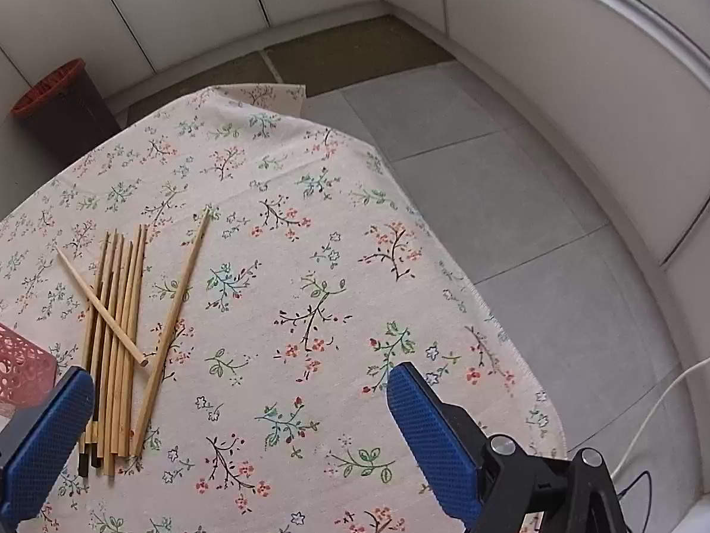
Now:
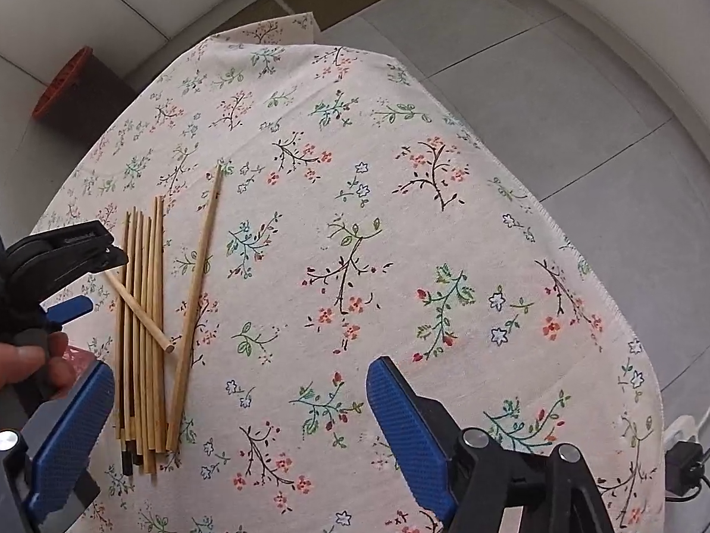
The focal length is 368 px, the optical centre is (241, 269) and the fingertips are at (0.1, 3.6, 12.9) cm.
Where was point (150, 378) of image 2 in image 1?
[118, 387]
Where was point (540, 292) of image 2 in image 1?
[466, 349]
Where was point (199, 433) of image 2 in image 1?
[164, 441]
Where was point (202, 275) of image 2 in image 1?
[181, 303]
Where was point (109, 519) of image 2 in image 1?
[55, 519]
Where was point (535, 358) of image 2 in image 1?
[459, 397]
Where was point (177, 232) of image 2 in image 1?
[158, 261]
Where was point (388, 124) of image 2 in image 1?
[362, 205]
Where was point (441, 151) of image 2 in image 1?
[401, 234]
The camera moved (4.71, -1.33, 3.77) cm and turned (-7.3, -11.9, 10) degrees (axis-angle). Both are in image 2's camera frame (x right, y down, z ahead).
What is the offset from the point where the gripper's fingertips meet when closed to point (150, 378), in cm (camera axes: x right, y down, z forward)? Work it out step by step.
Same point in image 1: (118, 387)
Lens distortion: small
With the camera's turn undone = (118, 387) rotated by (7.3, 11.9, -10) degrees = (217, 345)
Disparity in x = 217 − 150 = 67 px
Pixels from centre = 217 − 241 = -24 px
Depth = (focal length × move right − pixels from centre × move ahead) ÷ disparity = (368 × 4.71 − (-24) × 3.77) ÷ 67 = (1733.28 − (-90.48)) ÷ 67 = 1823.76 ÷ 67 = 27.2 cm
Right of the camera ≈ -7.1 cm
Down from the camera ≈ 8.5 cm
Offset = (right, down, depth) − fingertips = (-7.1, 8.5, 27.2) − (0.1, 3.6, 12.9) = (-7.2, 4.9, 14.3) cm
Is that point where the fingertips would close? no
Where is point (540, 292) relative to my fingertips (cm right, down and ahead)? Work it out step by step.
Same point in image 1: (466, 349)
Lens distortion: too large to triangulate
Estimated depth ≈ 14.1 cm
Right of the camera ≈ 15.2 cm
Down from the camera ≈ 1.1 cm
Offset = (right, down, depth) − fingertips = (15.2, 1.1, 14.1) − (0.1, 3.6, 12.9) = (15.1, -2.5, 1.2) cm
Is that point where the fingertips would close? no
